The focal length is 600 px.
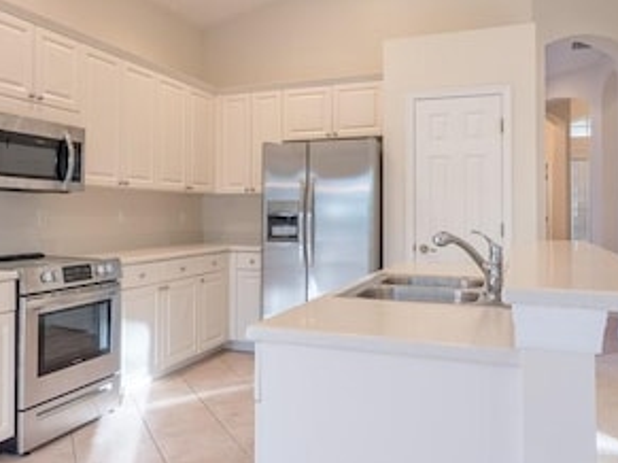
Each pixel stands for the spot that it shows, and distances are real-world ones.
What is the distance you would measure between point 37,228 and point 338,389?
9.43 feet

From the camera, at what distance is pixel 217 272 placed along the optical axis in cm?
476

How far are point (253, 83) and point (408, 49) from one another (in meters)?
1.55

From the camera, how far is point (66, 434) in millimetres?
3131

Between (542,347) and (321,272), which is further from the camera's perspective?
(321,272)

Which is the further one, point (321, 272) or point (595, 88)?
point (595, 88)

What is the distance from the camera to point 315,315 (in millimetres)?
1694

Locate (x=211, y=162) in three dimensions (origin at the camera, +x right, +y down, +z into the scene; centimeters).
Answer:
(-87, -61, 517)

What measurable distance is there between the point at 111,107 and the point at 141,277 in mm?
1148

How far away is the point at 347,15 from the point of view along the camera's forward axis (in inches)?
203

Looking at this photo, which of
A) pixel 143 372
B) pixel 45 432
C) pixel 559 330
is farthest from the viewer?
pixel 143 372

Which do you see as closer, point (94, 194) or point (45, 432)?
point (45, 432)

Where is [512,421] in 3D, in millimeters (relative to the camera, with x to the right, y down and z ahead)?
(427, 400, 1319)

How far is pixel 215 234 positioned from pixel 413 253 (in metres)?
1.96

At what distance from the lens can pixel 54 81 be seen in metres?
3.38

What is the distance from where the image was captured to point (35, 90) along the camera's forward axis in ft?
10.6

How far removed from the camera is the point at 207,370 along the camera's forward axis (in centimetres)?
443

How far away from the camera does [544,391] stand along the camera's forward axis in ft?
4.02

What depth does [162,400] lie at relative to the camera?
373cm

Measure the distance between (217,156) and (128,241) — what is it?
112cm

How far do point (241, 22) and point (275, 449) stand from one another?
4.81 meters

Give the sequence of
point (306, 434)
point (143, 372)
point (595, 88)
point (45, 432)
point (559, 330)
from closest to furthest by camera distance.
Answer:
1. point (559, 330)
2. point (306, 434)
3. point (45, 432)
4. point (143, 372)
5. point (595, 88)

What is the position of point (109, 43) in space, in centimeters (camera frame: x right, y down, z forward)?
(-139, -131, 403)
